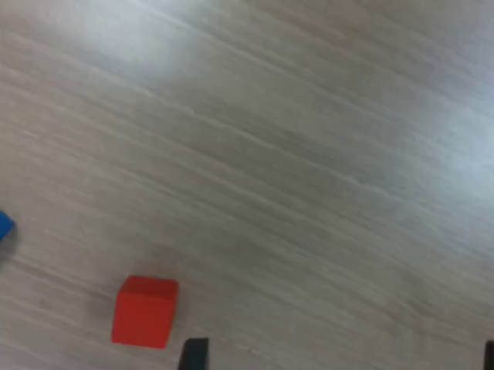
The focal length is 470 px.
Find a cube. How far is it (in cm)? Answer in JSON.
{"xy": [147, 300], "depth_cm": 21.8}
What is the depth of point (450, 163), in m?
0.241
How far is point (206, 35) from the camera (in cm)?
22.9
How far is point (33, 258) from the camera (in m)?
0.239
